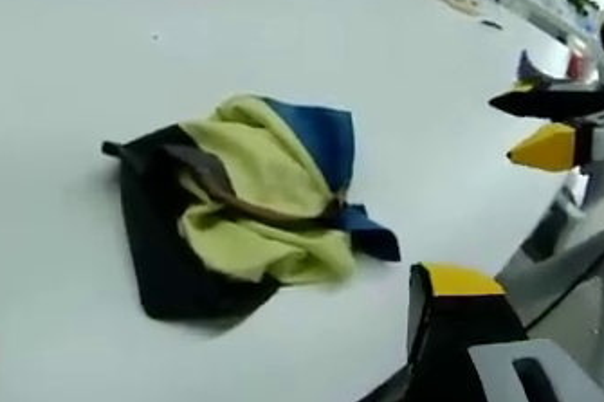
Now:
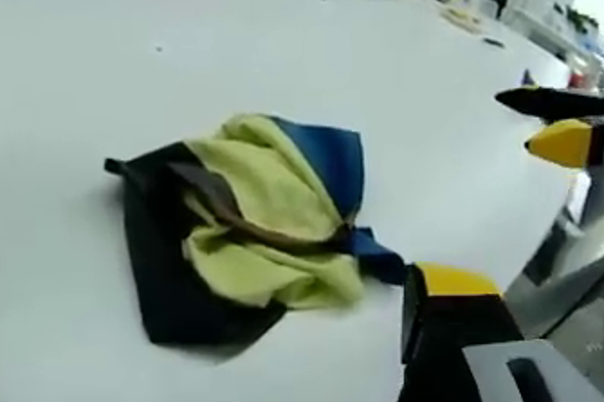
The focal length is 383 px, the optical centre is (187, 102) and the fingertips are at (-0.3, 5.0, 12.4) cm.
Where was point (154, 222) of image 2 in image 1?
[150, 202]
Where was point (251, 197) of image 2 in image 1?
[244, 175]
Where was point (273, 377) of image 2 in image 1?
[266, 352]
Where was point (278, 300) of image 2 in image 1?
[271, 274]
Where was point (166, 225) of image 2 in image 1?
[161, 204]
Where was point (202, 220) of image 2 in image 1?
[197, 198]
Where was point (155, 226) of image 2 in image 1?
[151, 205]
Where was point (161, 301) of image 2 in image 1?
[157, 278]
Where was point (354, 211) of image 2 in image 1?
[344, 187]
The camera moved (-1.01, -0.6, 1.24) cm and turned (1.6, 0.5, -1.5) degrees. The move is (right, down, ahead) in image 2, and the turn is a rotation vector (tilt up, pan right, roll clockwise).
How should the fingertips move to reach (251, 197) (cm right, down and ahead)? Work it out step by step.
In image 1: (244, 175)
Lens distortion: too large to triangulate
Estimated depth ~ 33.5 cm
Right of the camera ~ 5.8 cm
Down from the camera ~ 8.6 cm
Offset = (right, down, depth) - fingertips = (5.8, 8.6, 33.5) - (-0.3, 5.0, 12.4) = (6.1, 3.6, 21.1) cm
Would the fingertips close on that exact spot? no
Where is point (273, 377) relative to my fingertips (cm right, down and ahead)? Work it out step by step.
In image 1: (266, 352)
Lens distortion: too large to triangulate
Estimated depth ~ 22.3 cm
Right of the camera ~ 6.3 cm
Down from the camera ~ 20.2 cm
Offset = (right, down, depth) - fingertips = (6.3, 20.2, 22.3) - (-0.3, 5.0, 12.4) = (6.6, 15.2, 9.9) cm
Would the fingertips close on that exact spot? no
